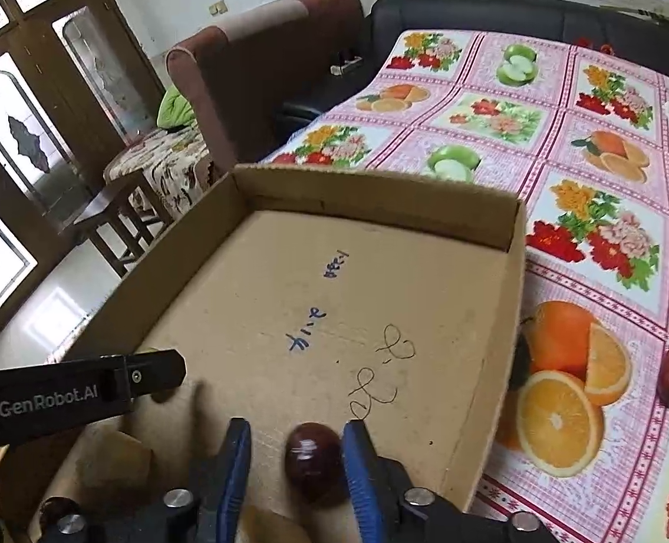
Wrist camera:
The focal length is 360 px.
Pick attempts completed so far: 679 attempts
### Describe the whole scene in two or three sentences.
A black gripper with blue-lined fingers reaches into a shallow cardboard box that has handwriting on its inside and a few items in it, including a dark red round object. The box rests on a cloth printed with fruit and flowers. Behind it are a dark sofa, a small wooden stool and wooden doors with glass panes.

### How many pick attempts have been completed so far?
679 attempts

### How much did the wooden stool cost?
The photo can't tell that.

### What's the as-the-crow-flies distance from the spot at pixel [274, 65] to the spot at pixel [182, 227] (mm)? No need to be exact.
1260 mm

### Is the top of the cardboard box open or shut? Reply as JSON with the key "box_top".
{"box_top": "open"}

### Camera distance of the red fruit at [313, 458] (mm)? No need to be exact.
111 mm

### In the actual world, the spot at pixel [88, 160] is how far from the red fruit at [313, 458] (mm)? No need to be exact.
3190 mm

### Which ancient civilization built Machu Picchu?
The Inca

